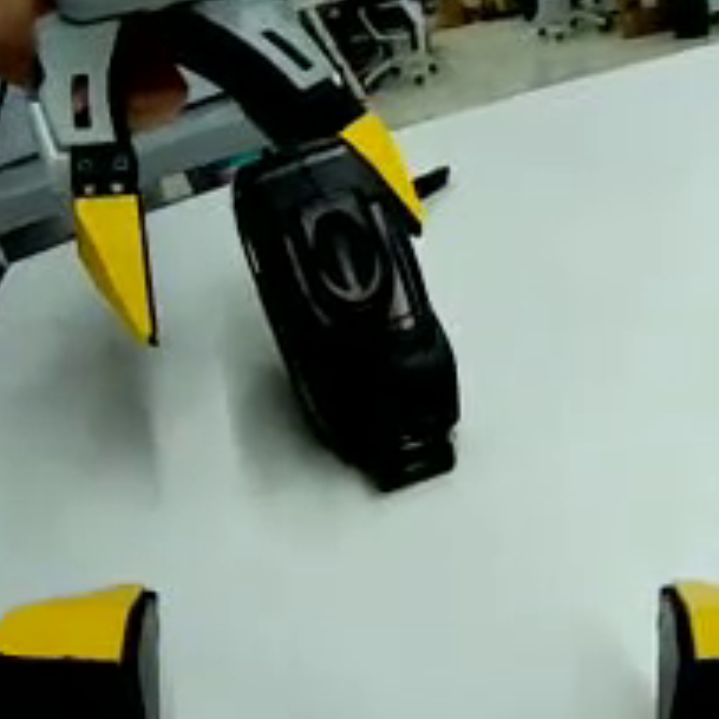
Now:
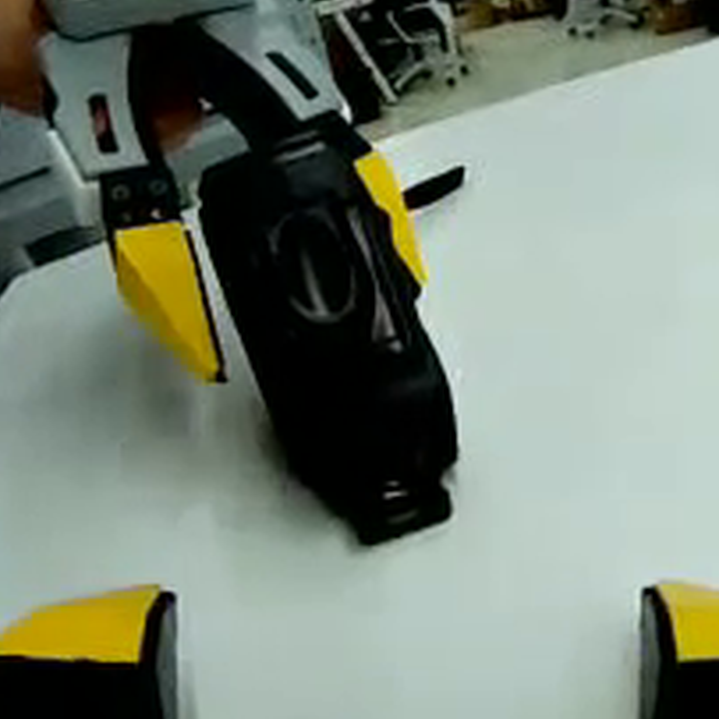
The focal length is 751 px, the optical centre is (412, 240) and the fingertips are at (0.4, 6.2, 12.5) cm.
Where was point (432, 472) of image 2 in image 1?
[441, 431]
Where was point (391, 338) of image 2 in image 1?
[405, 316]
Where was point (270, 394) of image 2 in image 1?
[296, 367]
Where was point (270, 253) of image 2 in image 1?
[306, 240]
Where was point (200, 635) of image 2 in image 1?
[182, 632]
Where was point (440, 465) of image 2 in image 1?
[447, 427]
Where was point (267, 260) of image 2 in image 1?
[303, 246]
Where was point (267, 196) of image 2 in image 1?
[295, 191]
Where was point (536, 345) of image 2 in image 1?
[527, 330]
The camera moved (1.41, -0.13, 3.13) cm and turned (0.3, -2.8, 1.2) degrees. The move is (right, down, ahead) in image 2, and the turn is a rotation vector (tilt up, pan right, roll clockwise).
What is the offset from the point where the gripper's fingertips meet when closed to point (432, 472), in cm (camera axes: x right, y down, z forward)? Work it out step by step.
Match in image 1: (441, 431)
Lens distortion: small
Corrected for the turn = (441, 431) rotated by (-0.3, 2.8, -1.2) degrees = (482, 435)
Parallax in x = 482 - 432 = 50 px
Pixels from centre = 482 - 412 = 70 px
Depth = (focal length · move right - pixels from centre · move ahead) / parallax = (751 · 1.41 - 70 · 3.13) / 50 = (1058.91 - 219.1) / 50 = 839.81 / 50 = 16.8 cm
Right of the camera ≈ 0.5 cm
Down from the camera ≈ 5.4 cm
Offset = (right, down, depth) - fingertips = (0.5, 5.4, 16.8) - (0.4, 6.2, 12.5) = (0.1, -0.8, 4.3) cm
Between the fingers? no
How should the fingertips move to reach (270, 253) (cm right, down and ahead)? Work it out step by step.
Match in image 1: (306, 240)
Lens distortion: small
Corrected for the turn = (306, 240) rotated by (-0.3, 2.8, -1.2) degrees = (343, 246)
Parallax in x = 343 - 270 = 73 px
Pixels from centre = 343 - 412 = -69 px
Depth = (focal length · move right - pixels from centre · move ahead) / parallax = (751 · 1.41 - (-69) · 3.13) / 73 = (1058.91 - (-215.97)) / 73 = 1274.88 / 73 = 17.5 cm
Right of the camera = (x - centre x) · depth / focal length = (270 - 412) · 17.5 / 751 = -3.3 cm
Down from the camera = (y - centre y) · depth / focal length = (253 - 240) · 17.5 / 751 = 0.3 cm
Offset = (right, down, depth) - fingertips = (-3.3, 0.3, 17.5) - (0.4, 6.2, 12.5) = (-3.7, -5.9, 5.0) cm
Between the fingers? no
